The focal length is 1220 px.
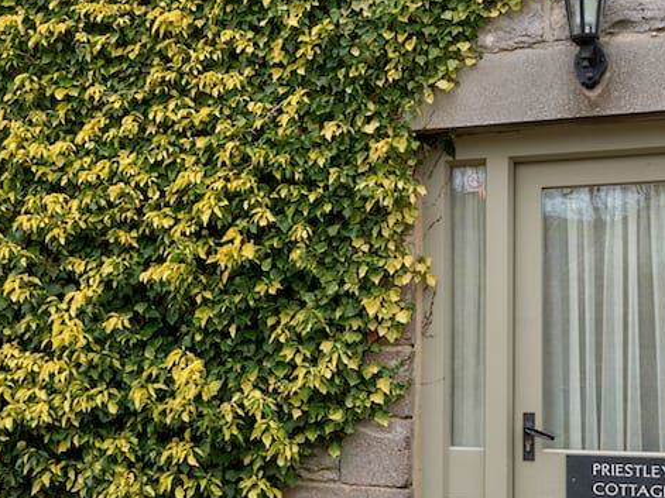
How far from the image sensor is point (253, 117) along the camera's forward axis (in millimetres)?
4539

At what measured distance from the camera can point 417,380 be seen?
176 inches

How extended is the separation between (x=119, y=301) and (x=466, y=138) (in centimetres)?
146

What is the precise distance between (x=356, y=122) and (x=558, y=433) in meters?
1.36

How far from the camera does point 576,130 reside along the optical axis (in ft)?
14.6

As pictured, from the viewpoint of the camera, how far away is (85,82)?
4.81 metres

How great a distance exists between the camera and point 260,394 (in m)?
4.45

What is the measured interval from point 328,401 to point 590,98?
141 centimetres

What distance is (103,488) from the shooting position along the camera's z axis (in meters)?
4.63

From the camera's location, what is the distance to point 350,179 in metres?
4.43

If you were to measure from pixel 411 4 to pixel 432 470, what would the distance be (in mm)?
1690

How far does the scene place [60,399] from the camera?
4.67 m

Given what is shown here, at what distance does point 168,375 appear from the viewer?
15.1 ft

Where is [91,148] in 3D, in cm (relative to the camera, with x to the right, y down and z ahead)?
(-94, -38, 477)

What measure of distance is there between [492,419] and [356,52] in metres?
1.41

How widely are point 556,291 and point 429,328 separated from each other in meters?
0.49

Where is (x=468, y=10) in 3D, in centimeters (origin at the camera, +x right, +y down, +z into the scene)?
(48, -83, 441)

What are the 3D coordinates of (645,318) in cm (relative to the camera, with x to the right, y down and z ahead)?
(113, 25, 444)
